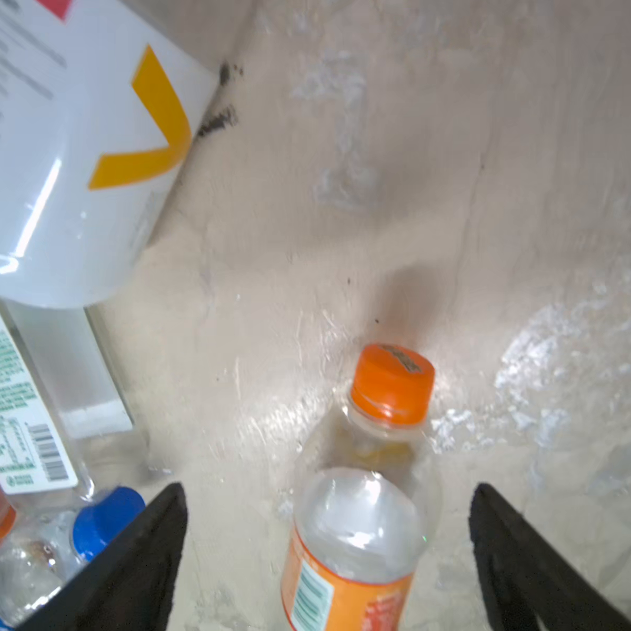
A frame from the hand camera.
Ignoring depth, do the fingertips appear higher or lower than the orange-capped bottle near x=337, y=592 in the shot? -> higher
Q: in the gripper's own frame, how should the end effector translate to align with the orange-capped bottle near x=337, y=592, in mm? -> right 4 millimeters, down 45 millimeters
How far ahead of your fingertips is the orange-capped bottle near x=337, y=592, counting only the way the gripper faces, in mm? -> about 5 millimeters
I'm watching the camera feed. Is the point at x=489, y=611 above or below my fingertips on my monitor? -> below
